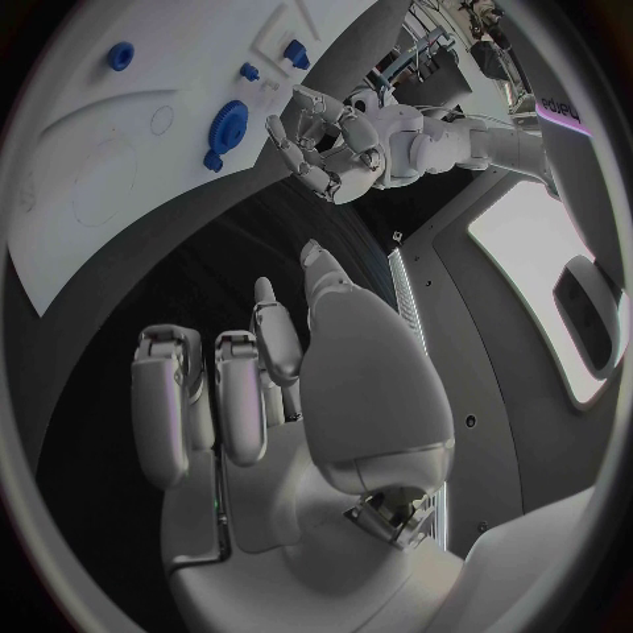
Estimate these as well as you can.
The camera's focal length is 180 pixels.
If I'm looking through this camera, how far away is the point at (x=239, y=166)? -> 0.27m
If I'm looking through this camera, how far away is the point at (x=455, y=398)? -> 1.28m
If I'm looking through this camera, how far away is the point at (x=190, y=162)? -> 0.15m
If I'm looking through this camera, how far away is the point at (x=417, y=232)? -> 2.64m
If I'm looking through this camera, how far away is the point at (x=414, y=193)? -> 2.31m
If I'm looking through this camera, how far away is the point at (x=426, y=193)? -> 2.28m
